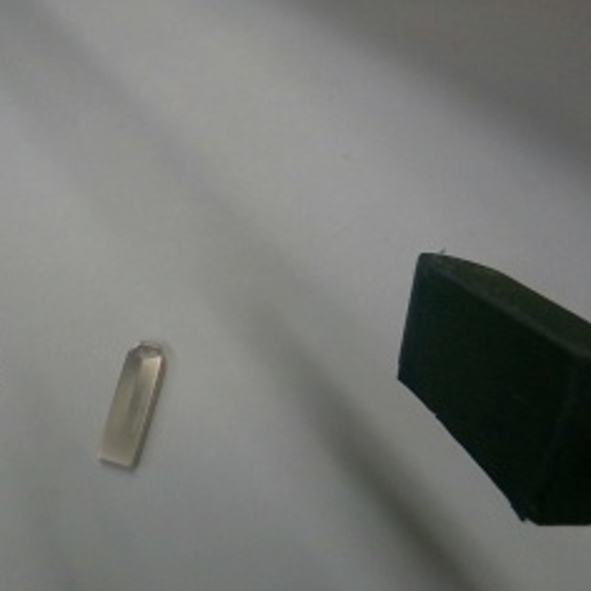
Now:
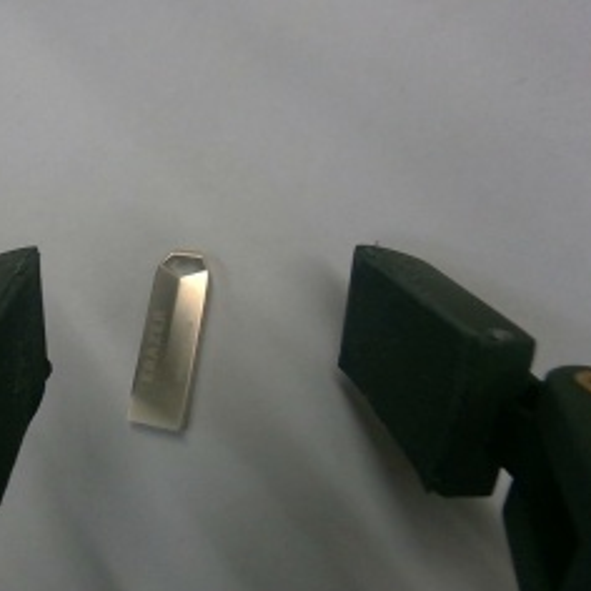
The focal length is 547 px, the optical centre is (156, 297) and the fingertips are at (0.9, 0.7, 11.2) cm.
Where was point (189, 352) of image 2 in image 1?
[142, 409]
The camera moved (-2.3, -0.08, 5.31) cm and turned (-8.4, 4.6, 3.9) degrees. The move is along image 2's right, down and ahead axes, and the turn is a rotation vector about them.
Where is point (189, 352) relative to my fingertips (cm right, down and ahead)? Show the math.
Same point in image 1: (142, 409)
Lens distortion: small
Corrected for the turn = (142, 409) rotated by (8.4, -4.6, -3.9) degrees = (103, 330)
Shift in x = 103 - 189 = -86 px
Pixels from centre = 103 - 156 = -53 px
Depth = (focal length × move right - pixels from centre × move ahead) / shift = (547 × (-2.3) - (-53) × 5.31) / (-86) = (-1258.1 - (-281.43)) / (-86) = -976.67 / (-86) = 11.4 cm
Right of the camera = (x - centre x) × depth / focal length = (189 - 156) × 11.4 / 547 = 0.7 cm
Down from the camera = (y - centre y) × depth / focal length = (352 - 297) × 11.4 / 547 = 1.1 cm
Offset = (right, down, depth) - fingertips = (0.7, 1.1, 11.4) - (0.9, 0.7, 11.2) = (-0.2, 0.4, 0.2) cm
Between the fingers? yes
